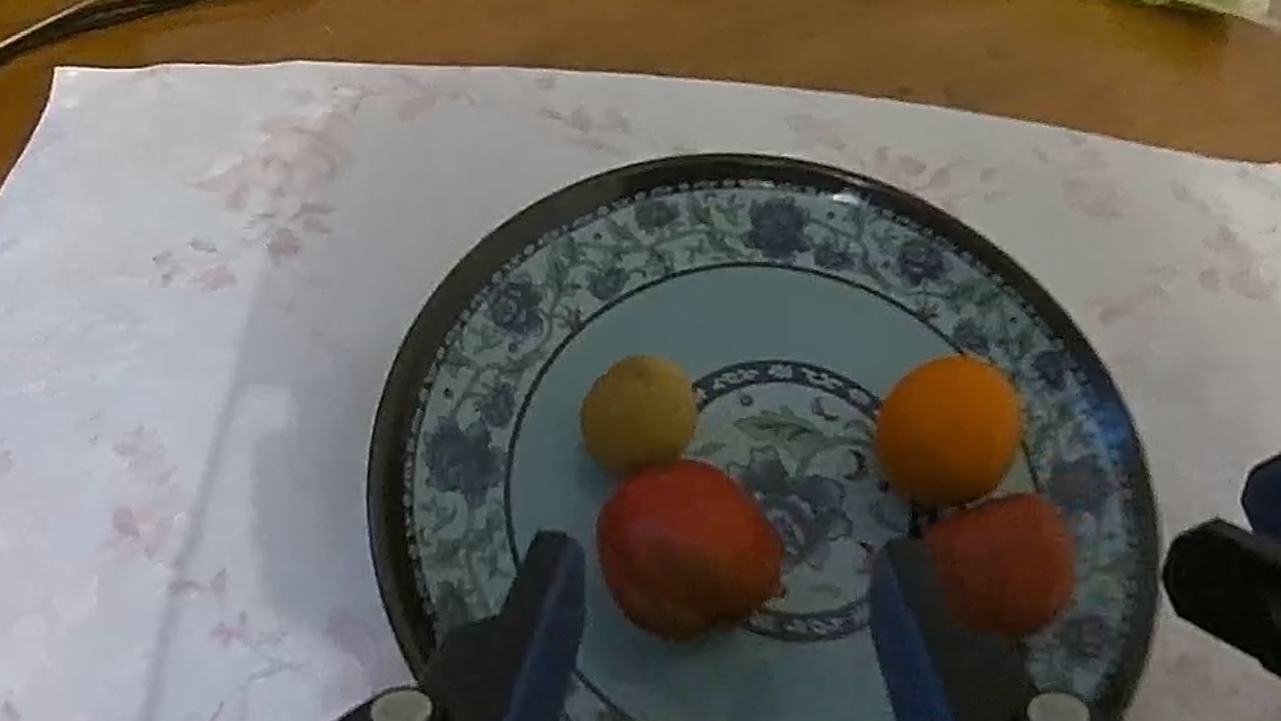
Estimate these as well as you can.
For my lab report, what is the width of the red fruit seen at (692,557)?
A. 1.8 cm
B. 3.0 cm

B. 3.0 cm

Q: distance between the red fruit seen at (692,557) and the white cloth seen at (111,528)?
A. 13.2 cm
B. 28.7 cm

A. 13.2 cm

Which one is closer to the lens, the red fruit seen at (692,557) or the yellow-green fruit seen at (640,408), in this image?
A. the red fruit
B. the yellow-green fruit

A. the red fruit

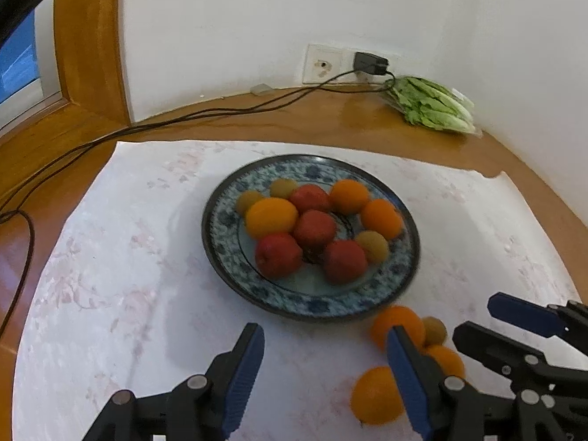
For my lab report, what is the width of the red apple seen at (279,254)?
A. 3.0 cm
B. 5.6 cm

A. 3.0 cm

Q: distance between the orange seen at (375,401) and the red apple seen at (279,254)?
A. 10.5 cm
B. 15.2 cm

A. 10.5 cm

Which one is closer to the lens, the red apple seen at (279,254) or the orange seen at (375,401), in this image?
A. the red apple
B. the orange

B. the orange

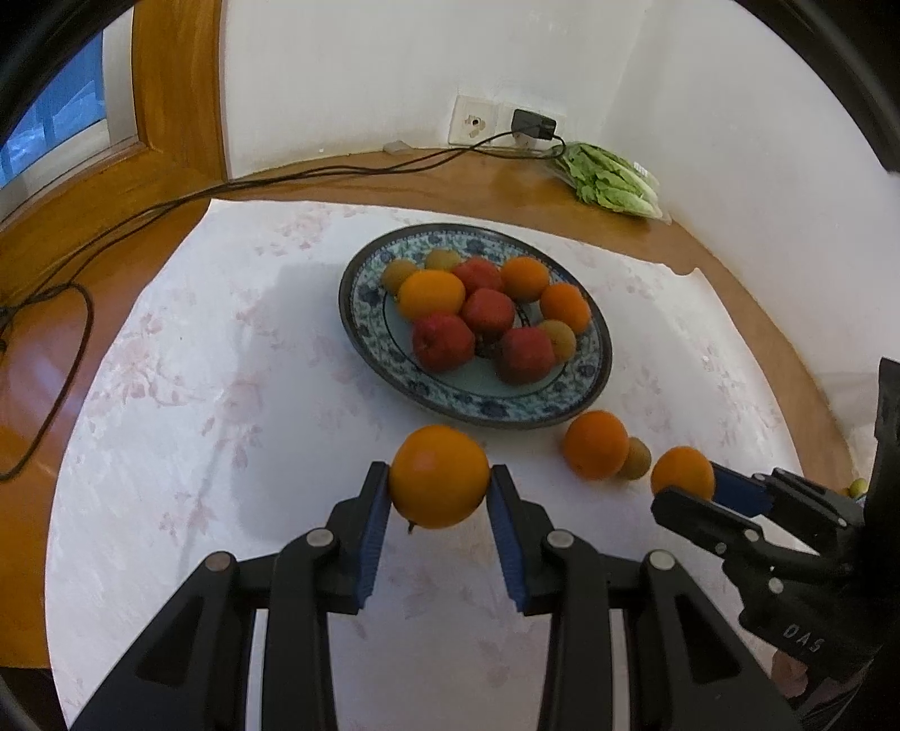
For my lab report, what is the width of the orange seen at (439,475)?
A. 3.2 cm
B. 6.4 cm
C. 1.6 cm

A. 3.2 cm

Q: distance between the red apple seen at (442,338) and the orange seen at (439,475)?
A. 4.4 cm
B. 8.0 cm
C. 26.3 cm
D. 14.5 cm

B. 8.0 cm

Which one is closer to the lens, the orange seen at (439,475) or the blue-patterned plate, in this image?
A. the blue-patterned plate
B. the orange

B. the orange

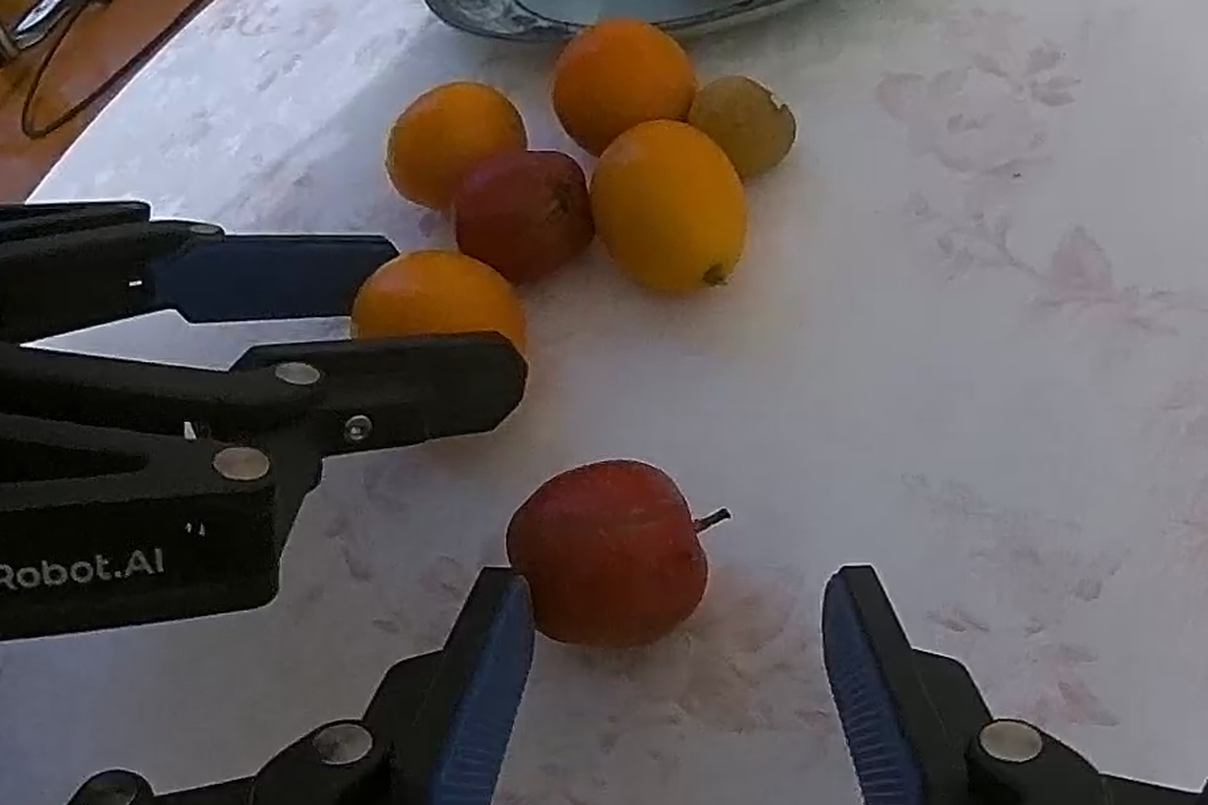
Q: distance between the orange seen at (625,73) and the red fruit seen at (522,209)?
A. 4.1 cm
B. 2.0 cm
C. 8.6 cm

A. 4.1 cm

